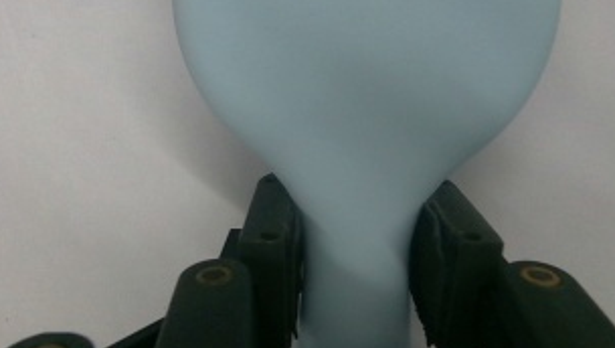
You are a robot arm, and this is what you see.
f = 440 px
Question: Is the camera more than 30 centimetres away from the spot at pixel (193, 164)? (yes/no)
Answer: No

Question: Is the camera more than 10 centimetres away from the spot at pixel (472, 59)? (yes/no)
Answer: No

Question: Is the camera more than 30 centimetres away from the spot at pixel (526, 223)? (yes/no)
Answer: No

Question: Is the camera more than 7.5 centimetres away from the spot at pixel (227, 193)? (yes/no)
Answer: Yes

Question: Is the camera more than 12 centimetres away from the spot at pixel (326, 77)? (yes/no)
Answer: No

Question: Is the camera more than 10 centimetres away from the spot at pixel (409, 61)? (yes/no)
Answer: No

